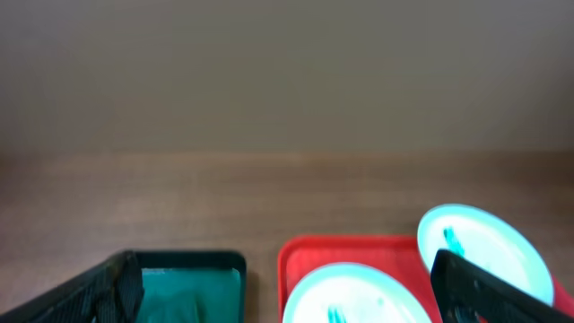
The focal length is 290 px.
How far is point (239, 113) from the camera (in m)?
0.600
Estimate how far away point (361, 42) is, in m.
0.536
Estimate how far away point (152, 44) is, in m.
0.504
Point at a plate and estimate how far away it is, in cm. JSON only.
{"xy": [345, 292], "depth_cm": 39.5}
